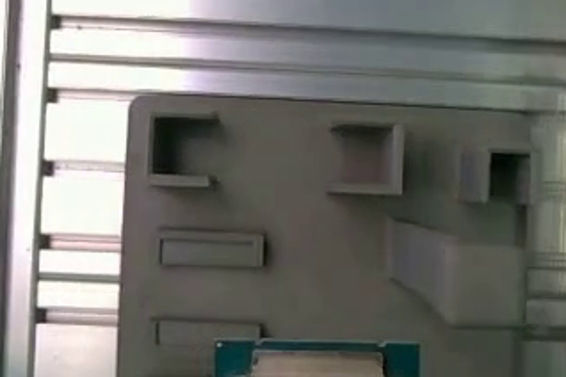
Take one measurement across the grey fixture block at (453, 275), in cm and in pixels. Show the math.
Real size ≈ 2.9 cm
Endpoints: (443, 321), (461, 241)
Size in the image = √((461 - 443)² + (321 - 241)²) = 82 px
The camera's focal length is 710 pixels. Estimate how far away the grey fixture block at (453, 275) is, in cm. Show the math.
Distance = focal length × real size / size in the image = 710 × 2.9 / 82 = 25.1 cm
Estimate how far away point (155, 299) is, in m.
0.38
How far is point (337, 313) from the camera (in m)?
0.38
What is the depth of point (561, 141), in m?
0.39
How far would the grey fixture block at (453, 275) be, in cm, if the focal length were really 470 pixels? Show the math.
Distance = focal length × real size / size in the image = 470 × 2.9 / 82 = 16.6 cm
